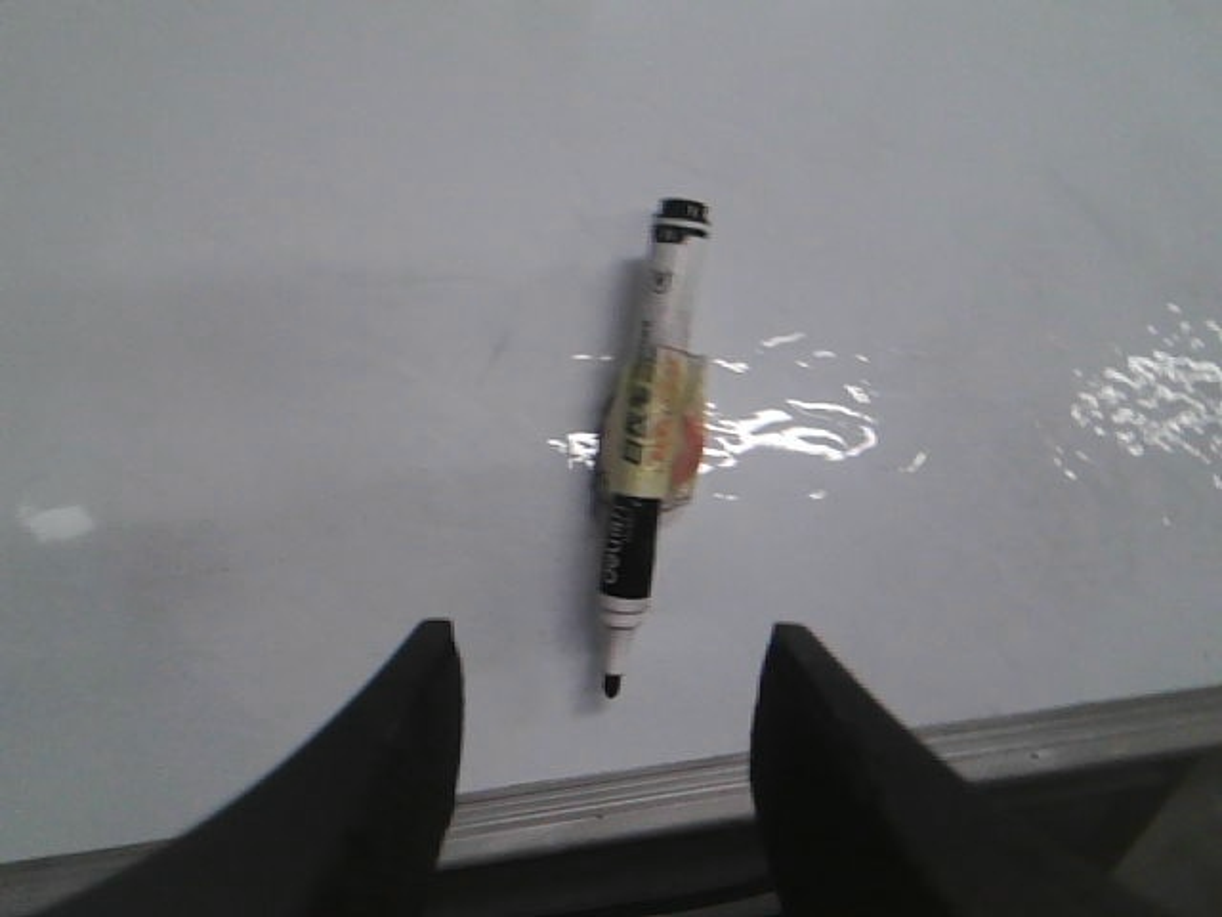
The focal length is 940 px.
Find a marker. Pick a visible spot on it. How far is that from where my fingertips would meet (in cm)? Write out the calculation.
Where the fingertips would meet: at (608, 688), depth ≈ 11.6 cm
Marker: at (642, 440), depth ≈ 24.8 cm
Ahead = object depth − fingertip depth = 24.8 − 11.6 = 13.2 cm
Right of the fingertips ≈ 0.8 cm
Down from the fingertips ≈ -2.8 cm
Straight-line distance = √(ahead² + right² + down²) = √(13.2² + 0.8² + (-2.8)²) = 13.5 cm
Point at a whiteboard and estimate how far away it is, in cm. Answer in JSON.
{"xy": [325, 243], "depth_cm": 26.3}
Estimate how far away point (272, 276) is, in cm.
26.1
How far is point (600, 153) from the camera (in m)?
0.271
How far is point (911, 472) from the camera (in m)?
0.285
